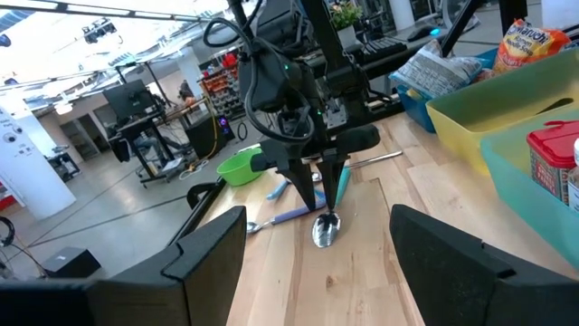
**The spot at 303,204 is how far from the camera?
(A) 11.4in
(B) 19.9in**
B

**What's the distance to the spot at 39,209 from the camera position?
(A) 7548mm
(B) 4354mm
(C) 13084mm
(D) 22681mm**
B

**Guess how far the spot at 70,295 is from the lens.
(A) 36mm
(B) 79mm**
A

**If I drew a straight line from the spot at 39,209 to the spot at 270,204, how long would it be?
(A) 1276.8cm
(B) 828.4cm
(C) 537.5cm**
C

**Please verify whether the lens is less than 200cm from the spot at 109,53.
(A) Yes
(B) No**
B

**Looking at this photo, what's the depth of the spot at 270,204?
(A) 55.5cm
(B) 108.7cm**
A

